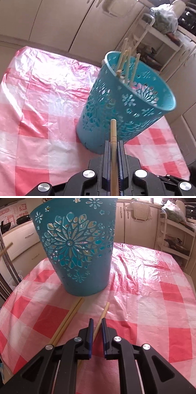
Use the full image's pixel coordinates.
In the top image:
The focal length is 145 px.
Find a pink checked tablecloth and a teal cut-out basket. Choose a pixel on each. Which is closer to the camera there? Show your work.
Pink checked tablecloth: pixel (30, 134), depth ≈ 22.2 cm
Teal cut-out basket: pixel (126, 101), depth ≈ 17.6 cm
Comparison: 17.6 < 22.2
Closer to the camera: teal cut-out basket
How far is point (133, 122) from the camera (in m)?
0.20
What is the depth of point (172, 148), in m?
0.40
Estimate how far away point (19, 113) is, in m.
0.23
